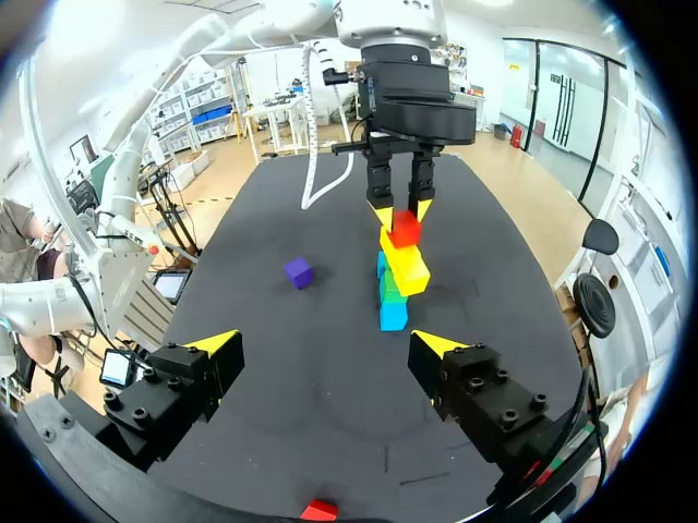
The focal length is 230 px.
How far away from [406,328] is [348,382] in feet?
0.341

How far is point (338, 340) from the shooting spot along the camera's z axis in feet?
0.923

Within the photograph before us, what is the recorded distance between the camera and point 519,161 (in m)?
2.441

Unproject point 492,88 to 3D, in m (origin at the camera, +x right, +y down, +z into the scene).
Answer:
(3.149, -3.286, 2.855)

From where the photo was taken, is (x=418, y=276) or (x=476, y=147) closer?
(x=418, y=276)

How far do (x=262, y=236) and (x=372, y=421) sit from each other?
367 millimetres

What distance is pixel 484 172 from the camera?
7.021 feet

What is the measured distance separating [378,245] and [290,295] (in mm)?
172

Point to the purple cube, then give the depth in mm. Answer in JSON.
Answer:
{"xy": [297, 274], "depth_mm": 326}

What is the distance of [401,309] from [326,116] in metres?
4.104

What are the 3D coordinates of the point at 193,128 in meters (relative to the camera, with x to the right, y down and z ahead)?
(-2.634, -2.360, 3.260)

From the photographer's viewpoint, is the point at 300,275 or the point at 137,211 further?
the point at 137,211

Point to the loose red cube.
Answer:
[319,510]

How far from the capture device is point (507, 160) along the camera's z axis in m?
2.433

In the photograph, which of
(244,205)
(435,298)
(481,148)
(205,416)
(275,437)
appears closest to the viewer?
(205,416)

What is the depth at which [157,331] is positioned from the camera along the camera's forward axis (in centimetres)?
51.7

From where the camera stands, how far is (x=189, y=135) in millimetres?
2988

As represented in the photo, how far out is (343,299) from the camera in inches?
12.84

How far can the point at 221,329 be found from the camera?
299mm
